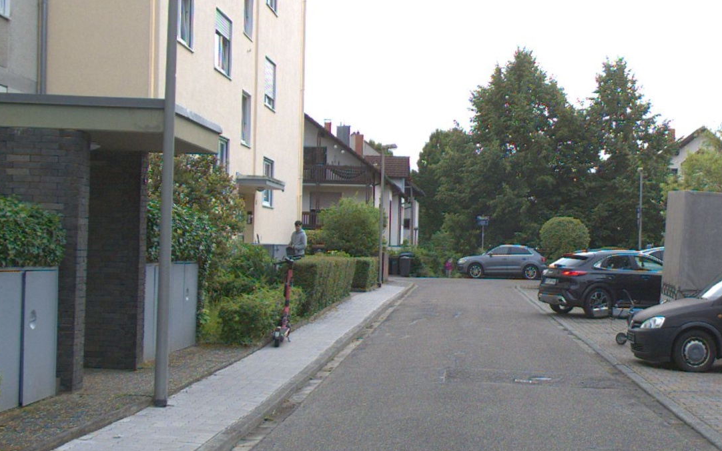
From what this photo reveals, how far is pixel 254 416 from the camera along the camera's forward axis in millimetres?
9567

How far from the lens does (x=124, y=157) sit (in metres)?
11.9

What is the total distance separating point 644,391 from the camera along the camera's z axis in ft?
38.2

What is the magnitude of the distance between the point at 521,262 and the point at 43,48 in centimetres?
3306

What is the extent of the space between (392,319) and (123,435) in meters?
14.2

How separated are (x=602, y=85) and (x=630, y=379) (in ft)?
149

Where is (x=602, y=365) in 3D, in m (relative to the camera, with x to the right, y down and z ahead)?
(3.20, 1.77, 14.03)

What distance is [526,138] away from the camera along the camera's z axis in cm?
5376

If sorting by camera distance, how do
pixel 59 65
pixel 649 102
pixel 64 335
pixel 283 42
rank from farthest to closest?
pixel 649 102
pixel 283 42
pixel 59 65
pixel 64 335

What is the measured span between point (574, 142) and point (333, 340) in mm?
40204

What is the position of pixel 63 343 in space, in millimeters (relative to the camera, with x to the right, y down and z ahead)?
(-2648, 1012, 10014)

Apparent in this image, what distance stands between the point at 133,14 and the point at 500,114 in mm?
36655

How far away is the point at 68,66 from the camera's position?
2038 cm

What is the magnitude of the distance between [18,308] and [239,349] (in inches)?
225

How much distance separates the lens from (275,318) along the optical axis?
1618 cm

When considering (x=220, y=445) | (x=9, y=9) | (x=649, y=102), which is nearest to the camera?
(x=220, y=445)

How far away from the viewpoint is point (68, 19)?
20.4 m

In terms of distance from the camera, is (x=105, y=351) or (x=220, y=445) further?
(x=105, y=351)

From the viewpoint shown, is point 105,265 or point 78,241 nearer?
point 78,241

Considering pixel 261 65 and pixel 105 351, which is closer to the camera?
pixel 105 351

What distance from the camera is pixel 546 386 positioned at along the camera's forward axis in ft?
38.5

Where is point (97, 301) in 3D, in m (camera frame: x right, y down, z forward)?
(-2.81, 0.79, 11.95)

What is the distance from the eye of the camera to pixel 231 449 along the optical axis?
27.3 ft
